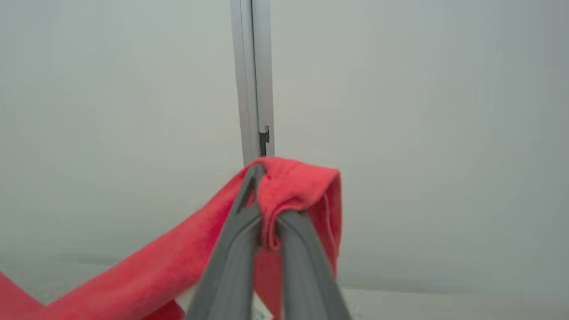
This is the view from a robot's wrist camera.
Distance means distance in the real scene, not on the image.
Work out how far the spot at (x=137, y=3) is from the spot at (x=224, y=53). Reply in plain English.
About 181 millimeters.

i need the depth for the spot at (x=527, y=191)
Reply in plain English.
The depth is 488 millimeters.

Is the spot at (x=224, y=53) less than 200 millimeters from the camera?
no

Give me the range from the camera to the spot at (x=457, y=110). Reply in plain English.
459 millimeters from the camera.

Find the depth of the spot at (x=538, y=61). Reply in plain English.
About 417 millimeters.

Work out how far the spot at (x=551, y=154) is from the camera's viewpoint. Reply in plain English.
It's 461 millimeters away.

